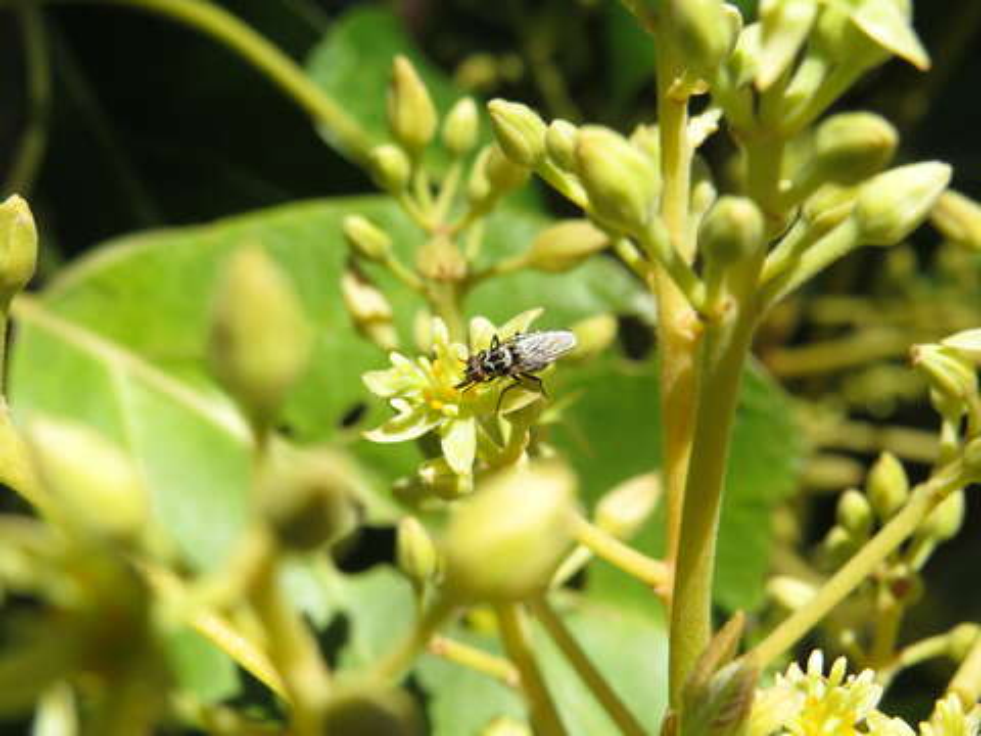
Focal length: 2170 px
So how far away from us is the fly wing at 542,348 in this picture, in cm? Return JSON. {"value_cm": 10.5}
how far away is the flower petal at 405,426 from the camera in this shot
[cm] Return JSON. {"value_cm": 10.0}
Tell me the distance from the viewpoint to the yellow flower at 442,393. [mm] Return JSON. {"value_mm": 102}
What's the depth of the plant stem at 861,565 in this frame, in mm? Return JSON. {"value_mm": 92}
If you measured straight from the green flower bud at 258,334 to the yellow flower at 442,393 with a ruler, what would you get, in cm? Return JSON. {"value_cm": 3.0}
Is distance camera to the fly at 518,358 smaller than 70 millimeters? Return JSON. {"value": false}
